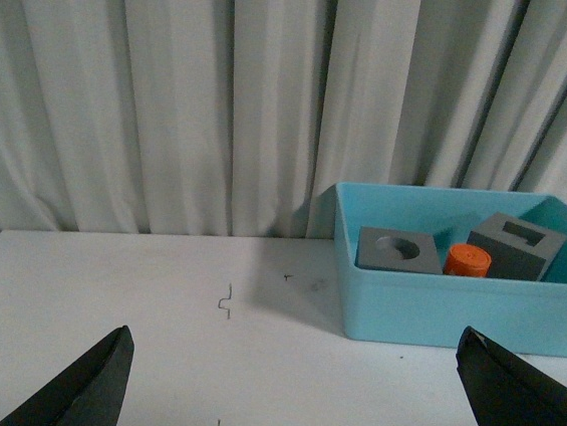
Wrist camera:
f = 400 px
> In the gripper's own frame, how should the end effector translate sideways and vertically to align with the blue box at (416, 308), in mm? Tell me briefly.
Shift 171mm to the right and 203mm down.
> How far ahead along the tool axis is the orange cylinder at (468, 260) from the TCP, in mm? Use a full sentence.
The gripper's remaining advance to be level with the orange cylinder at (468, 260) is 316mm.
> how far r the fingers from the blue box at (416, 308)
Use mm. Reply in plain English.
Straight-line range from the fingertips to the blue box at (416, 308): 372mm.
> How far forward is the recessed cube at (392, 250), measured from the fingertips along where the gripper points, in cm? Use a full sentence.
For the fingertips to be even with the recessed cube at (392, 250), the arm must advance 34.6cm.
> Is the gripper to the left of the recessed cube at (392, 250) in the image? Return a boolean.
true
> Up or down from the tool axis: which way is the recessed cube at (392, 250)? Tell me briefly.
You'd move down.
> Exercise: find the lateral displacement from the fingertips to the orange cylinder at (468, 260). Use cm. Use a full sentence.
To line the gripper up with the orange cylinder at (468, 260), it needs to move 24.5cm to the right.
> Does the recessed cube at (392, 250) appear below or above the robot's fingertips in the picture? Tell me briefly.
In the picture, the recessed cube at (392, 250) is above the robot's fingertips.
